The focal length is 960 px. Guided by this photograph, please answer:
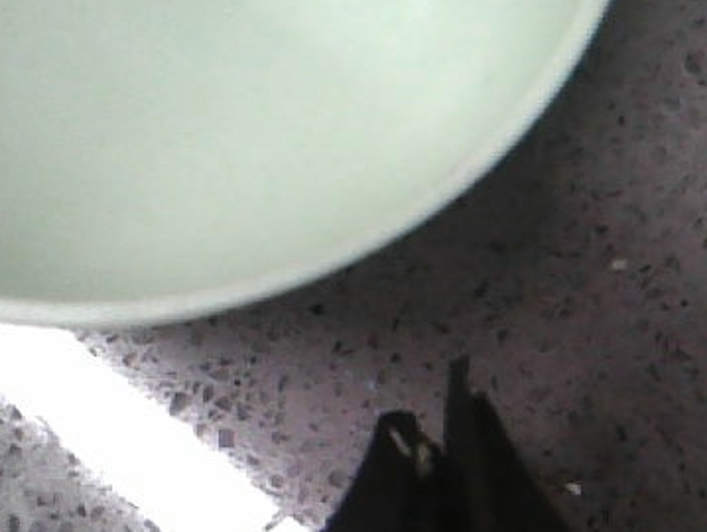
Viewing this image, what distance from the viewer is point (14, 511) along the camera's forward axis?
0.16m

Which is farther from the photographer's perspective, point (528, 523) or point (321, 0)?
point (321, 0)

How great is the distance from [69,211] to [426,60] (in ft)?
0.20

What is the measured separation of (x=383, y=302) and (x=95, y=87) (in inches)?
2.35

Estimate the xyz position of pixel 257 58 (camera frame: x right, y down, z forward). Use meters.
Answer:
(-0.016, -0.035, 0.164)

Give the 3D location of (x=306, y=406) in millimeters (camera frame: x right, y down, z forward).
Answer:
(-7, 22, 155)

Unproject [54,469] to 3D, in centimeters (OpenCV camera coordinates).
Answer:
(-4.6, 3.1, 15.7)

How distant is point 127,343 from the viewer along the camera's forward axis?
160 mm

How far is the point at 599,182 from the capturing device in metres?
0.16

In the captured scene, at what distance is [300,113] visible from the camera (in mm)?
161

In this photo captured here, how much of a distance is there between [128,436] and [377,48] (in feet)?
0.24

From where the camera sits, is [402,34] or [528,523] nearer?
[528,523]

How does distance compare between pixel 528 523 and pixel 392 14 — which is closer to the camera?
pixel 528 523

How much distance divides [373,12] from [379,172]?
0.097ft

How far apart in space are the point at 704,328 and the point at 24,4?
0.12 m

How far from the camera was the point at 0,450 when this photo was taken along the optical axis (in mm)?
158

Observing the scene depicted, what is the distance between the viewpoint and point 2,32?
0.536ft

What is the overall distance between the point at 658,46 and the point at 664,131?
0.01 meters

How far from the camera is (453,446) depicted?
0.10 m

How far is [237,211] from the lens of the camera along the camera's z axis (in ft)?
0.52

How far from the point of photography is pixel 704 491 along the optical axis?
148mm
